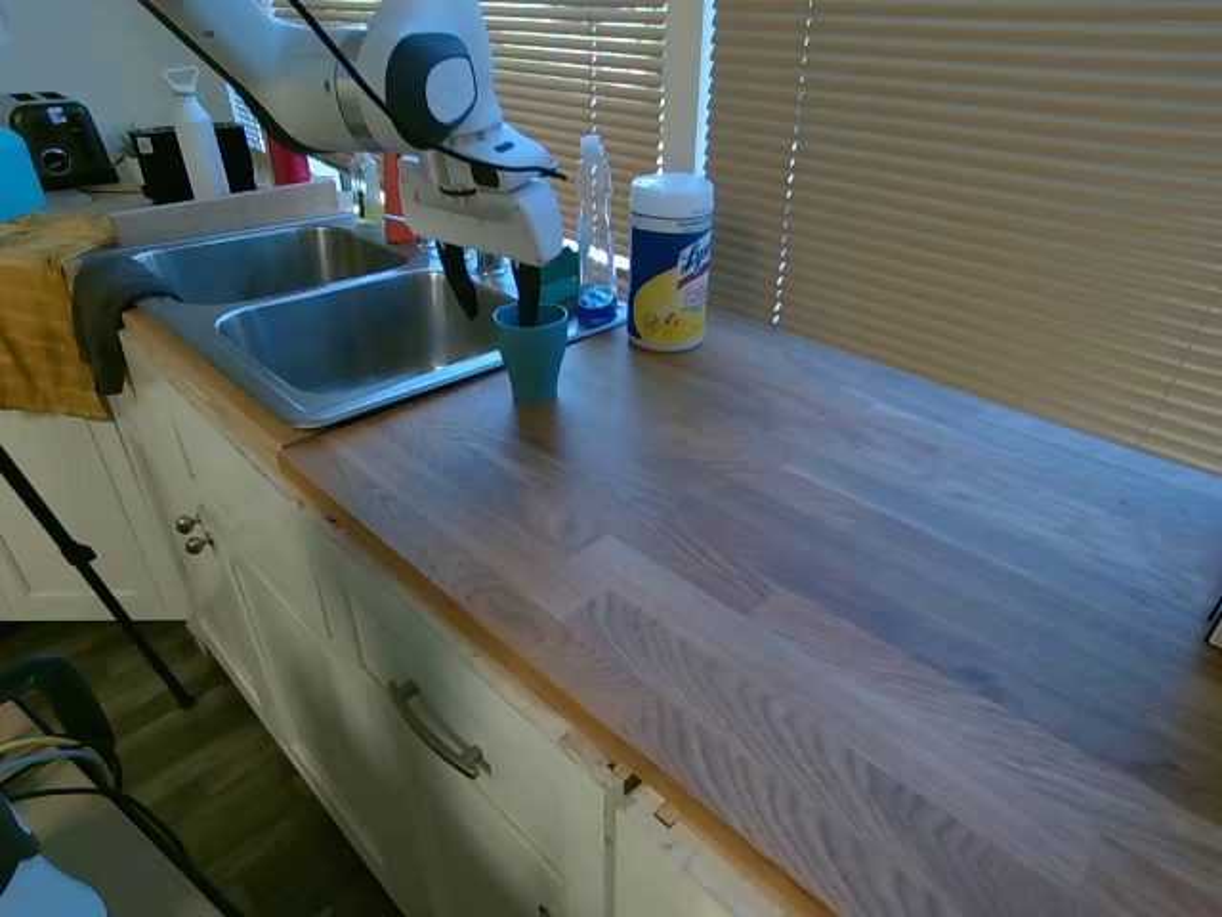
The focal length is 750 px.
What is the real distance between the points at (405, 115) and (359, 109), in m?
0.037
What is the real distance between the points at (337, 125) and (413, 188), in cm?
17.8
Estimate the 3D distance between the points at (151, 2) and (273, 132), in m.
0.134
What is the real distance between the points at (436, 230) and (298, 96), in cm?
21.4
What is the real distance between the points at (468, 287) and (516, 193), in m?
0.180
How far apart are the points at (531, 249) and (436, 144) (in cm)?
13.9
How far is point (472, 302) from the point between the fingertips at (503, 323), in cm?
4.5
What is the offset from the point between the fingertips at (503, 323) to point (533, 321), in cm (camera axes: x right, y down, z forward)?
3.8, 0.4, -3.4
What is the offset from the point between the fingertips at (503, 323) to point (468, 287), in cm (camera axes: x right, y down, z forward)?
-3.8, -4.0, -0.6
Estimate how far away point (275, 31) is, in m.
0.593
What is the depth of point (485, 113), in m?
0.681
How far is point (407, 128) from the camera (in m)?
0.588
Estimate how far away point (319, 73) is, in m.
0.584
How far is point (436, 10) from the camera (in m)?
0.603
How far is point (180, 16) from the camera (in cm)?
51.1
